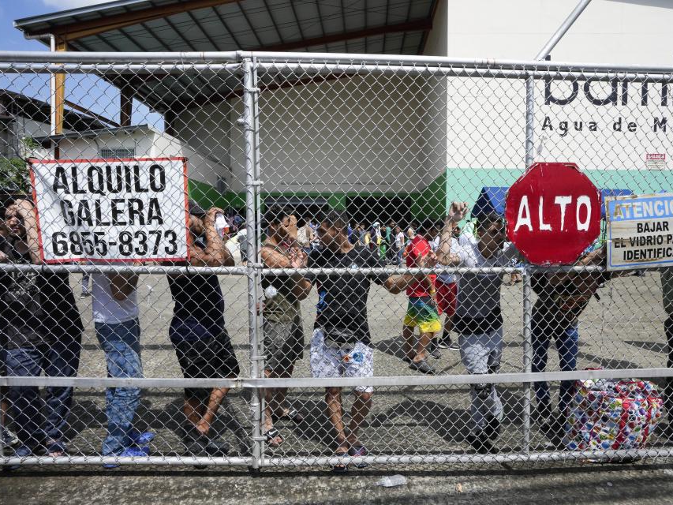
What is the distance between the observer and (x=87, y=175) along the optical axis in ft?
9.25

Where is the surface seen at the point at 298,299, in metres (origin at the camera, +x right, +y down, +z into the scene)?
(-0.31, 0.39, 3.74)

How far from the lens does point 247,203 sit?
110 inches

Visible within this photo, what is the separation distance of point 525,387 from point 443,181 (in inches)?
452

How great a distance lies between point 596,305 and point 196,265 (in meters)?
8.23

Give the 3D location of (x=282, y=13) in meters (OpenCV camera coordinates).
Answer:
(-1.82, -7.99, 15.08)

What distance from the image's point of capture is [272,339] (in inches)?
149

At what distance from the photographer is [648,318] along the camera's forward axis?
736 centimetres

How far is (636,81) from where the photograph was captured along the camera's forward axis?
2.91 meters

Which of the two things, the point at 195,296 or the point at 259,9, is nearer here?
the point at 195,296

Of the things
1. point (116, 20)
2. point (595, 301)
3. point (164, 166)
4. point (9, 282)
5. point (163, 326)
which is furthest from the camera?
point (116, 20)

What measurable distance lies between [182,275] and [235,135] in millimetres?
20562

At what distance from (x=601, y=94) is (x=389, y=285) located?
11678 mm

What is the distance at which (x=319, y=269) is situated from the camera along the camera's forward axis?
9.16 feet

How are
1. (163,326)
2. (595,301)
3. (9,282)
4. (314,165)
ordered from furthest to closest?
(314,165)
(595,301)
(163,326)
(9,282)

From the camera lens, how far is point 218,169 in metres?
22.9

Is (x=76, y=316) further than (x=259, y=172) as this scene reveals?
Yes

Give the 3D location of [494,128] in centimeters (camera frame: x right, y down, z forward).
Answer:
(439, -346, 1238)

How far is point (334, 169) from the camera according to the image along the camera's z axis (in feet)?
77.7

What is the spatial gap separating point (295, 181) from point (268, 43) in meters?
6.31

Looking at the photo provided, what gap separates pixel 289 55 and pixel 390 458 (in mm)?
2655

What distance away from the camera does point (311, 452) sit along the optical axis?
137 inches
